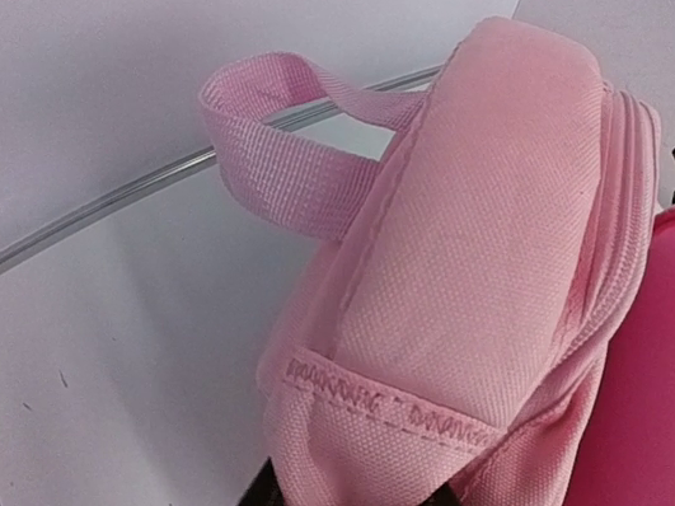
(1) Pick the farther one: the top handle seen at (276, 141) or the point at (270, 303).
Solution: point at (270, 303)
